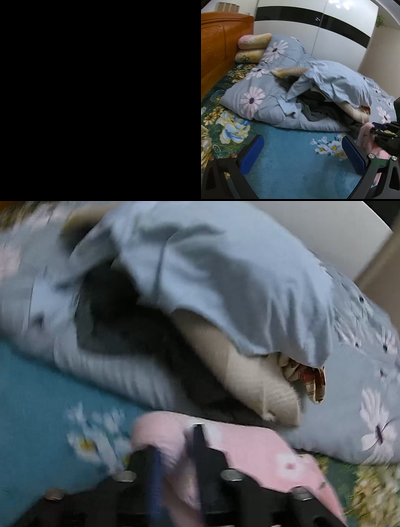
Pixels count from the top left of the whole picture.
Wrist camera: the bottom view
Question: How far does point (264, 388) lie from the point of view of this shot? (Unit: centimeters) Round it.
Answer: 29cm.

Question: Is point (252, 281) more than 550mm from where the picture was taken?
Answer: Nope.

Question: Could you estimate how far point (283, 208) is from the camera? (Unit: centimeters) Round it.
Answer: 104cm.

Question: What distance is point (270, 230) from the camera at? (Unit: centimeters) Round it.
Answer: 27cm.

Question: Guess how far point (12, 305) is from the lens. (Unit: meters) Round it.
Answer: 0.30m.

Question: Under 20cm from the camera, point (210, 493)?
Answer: Yep.

